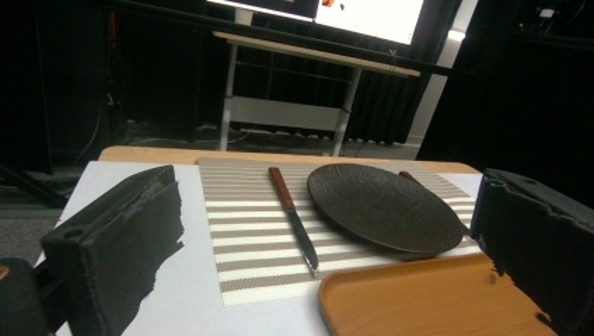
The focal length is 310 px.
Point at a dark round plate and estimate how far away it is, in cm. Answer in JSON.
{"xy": [370, 200], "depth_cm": 43.2}
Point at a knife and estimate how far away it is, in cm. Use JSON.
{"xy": [308, 251], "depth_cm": 31.6}
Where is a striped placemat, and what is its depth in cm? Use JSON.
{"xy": [262, 269], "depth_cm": 28.6}
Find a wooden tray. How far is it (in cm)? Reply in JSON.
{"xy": [436, 297], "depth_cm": 29.5}
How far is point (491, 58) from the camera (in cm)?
129.6
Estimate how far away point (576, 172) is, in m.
1.065
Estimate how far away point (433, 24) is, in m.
2.293
